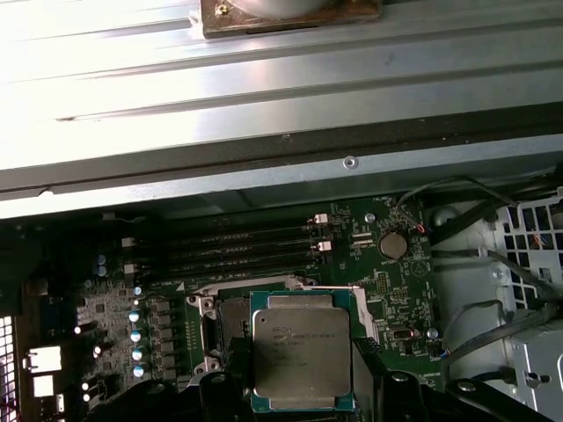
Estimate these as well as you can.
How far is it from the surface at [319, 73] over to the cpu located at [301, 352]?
Approx. 0.236 m
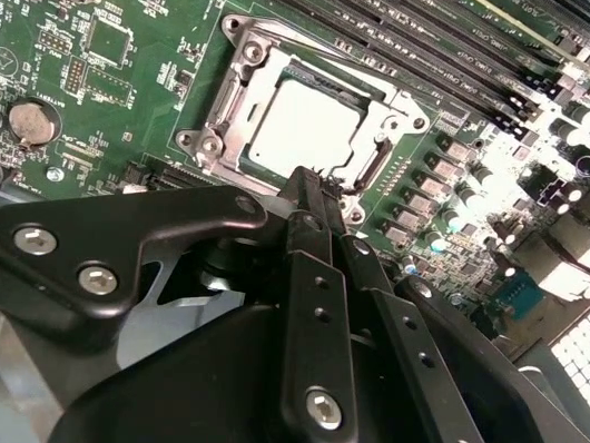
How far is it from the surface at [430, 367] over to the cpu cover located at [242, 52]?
Approx. 0.146 m
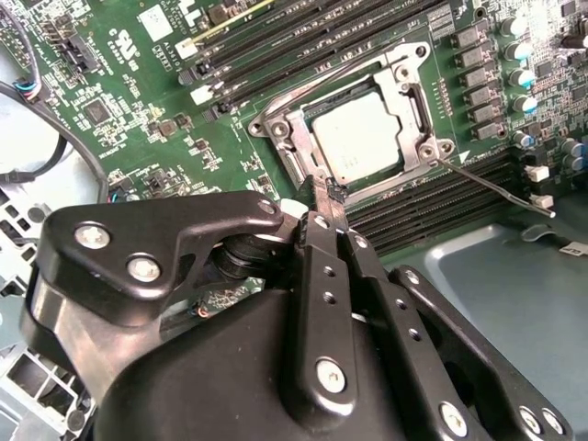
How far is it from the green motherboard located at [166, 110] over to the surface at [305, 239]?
Approx. 0.129 m
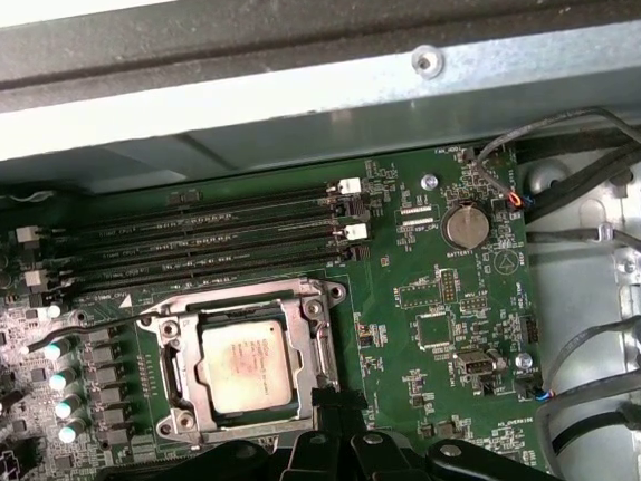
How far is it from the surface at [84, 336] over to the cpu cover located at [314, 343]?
Approx. 0.113 m
